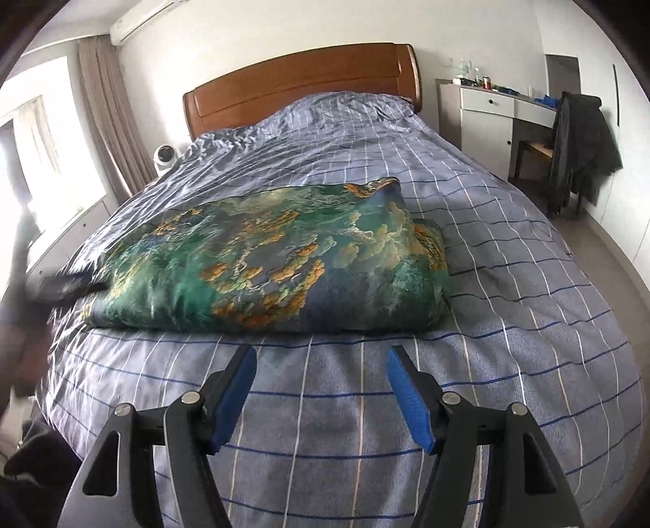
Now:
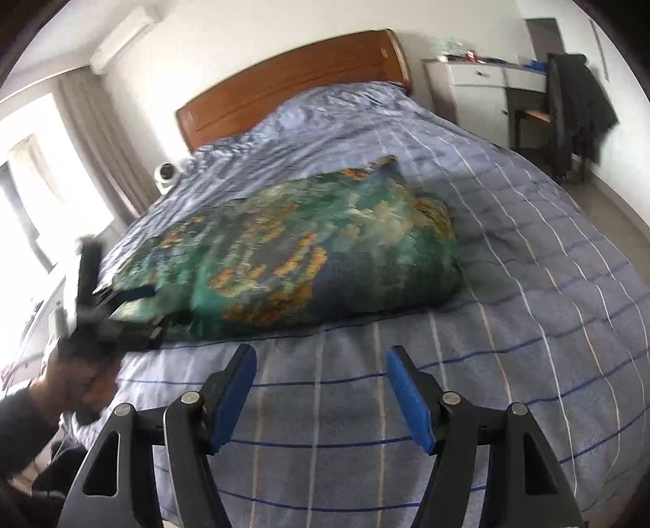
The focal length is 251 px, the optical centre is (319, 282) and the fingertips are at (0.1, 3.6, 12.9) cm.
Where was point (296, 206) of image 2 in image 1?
[296, 214]
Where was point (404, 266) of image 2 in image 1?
[396, 290]
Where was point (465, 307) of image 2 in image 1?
[448, 338]
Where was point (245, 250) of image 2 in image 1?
[241, 248]
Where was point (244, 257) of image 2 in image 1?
[240, 255]
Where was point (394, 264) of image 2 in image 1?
[388, 287]
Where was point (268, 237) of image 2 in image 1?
[266, 240]
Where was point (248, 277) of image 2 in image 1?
[242, 276]
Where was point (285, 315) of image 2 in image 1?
[277, 321]
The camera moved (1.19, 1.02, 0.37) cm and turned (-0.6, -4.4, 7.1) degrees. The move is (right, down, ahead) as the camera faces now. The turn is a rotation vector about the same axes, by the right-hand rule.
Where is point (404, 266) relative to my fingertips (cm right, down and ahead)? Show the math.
Match in image 1: (396, 290)
Lens distortion: small
Without the rotation = (396, 290) rotated by (0.6, 4.4, -7.1) degrees = (418, 277)
Shift in x = 418 - 404 = 14 px
Pixels from centre = 418 - 319 = 99 px
Depth = (focal length × move right - pixels from centre × move ahead) / shift = (251 × 1.19 - 99 × 0.37) / 14 = (298.69 - 36.63) / 14 = 262.06 / 14 = 18.7 cm
Right of the camera ≈ 6.5 cm
Down from the camera ≈ -1.2 cm
From the fingertips = (right, down, depth) - fingertips = (6.5, -1.2, 18.7) - (0.1, 3.6, 12.9) = (6.4, -4.8, 5.8) cm
Between the fingers? no
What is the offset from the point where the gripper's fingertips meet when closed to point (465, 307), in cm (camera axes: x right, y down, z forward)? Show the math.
Match in image 1: (448, 338)
Lens distortion: too large to triangulate
Depth ≈ 17.8 cm
Right of the camera ≈ 11.8 cm
Down from the camera ≈ 2.1 cm
From the fingertips = (right, down, depth) - fingertips = (11.8, 2.1, 17.8) - (0.1, 3.6, 12.9) = (11.7, -1.5, 4.9) cm
Between the fingers? no
